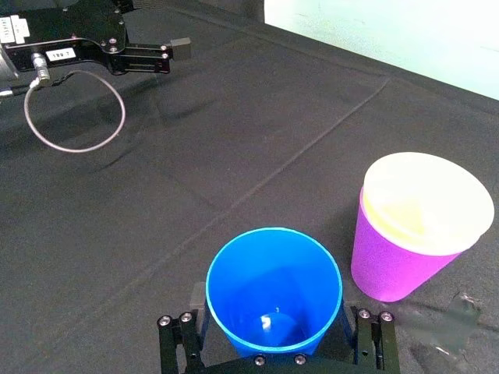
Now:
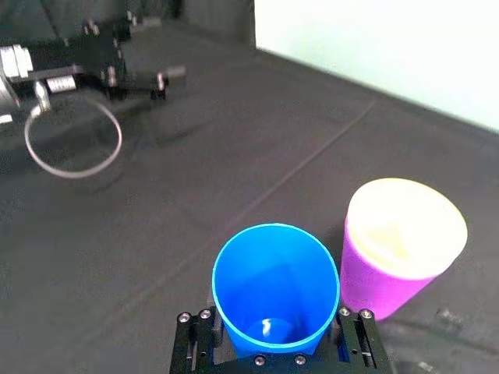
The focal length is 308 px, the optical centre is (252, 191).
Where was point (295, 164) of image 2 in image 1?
[305, 141]
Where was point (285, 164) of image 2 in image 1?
[295, 141]
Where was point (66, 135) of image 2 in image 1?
[69, 112]
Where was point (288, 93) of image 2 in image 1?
[298, 70]
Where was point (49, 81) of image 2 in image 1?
[48, 51]
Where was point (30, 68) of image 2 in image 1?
[27, 34]
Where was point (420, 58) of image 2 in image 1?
[438, 34]
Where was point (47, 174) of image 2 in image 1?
[50, 150]
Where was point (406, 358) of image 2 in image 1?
[421, 343]
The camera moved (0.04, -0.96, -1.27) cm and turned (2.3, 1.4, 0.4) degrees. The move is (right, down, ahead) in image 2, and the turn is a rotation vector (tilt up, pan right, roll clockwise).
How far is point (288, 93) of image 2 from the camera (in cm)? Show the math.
Match in image 1: (298, 70)
Lens distortion: small
Corrected for the turn = (298, 70) rotated by (-2.3, -1.4, -0.4) degrees = (289, 84)
Parallax in y = 84 - 93 = -9 px, too small to triangulate
Estimated depth: about 46.8 cm
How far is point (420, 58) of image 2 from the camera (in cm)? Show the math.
Match in image 1: (438, 34)
Lens distortion: small
Corrected for the turn = (438, 34) rotated by (-2.3, -1.4, -0.4) degrees = (423, 50)
Parallax in y = 50 - 58 = -8 px, too small to triangulate
Estimated depth: about 64.5 cm
